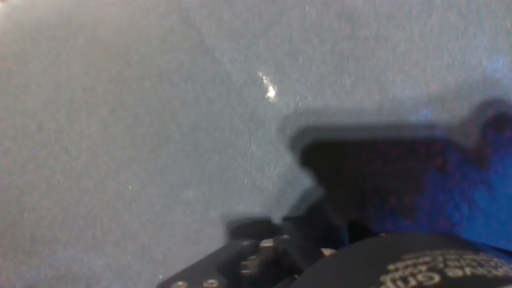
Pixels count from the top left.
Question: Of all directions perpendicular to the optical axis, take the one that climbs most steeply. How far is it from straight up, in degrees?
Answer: 85°

